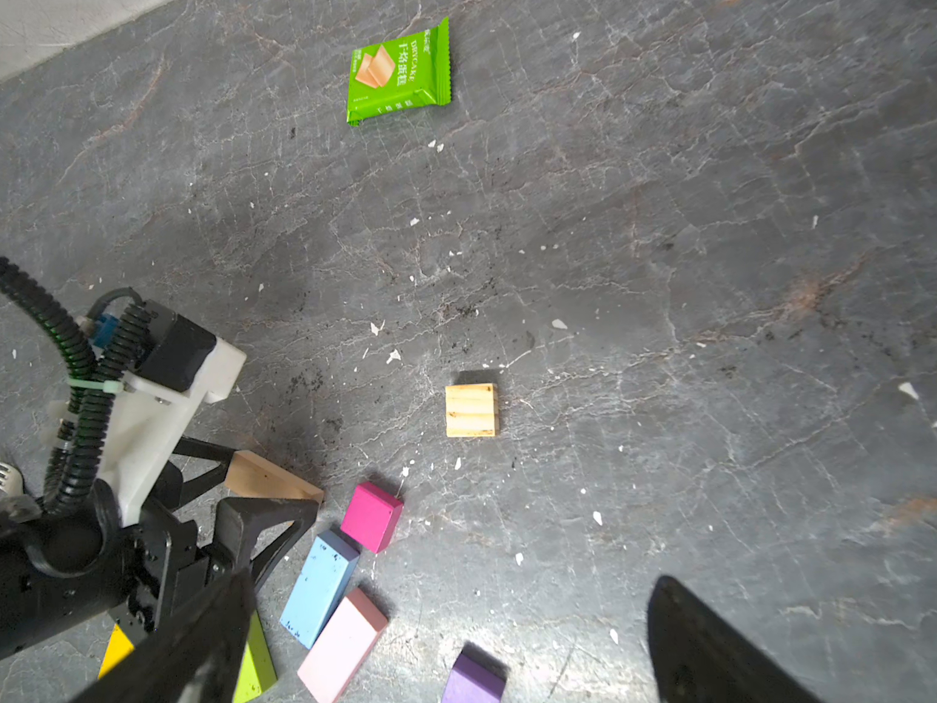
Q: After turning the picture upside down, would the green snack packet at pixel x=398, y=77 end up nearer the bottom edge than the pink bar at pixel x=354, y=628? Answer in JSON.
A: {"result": "yes"}
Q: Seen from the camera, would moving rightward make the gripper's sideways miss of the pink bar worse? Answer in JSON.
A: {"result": "yes"}
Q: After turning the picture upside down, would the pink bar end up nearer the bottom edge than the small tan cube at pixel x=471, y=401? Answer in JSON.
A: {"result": "no"}
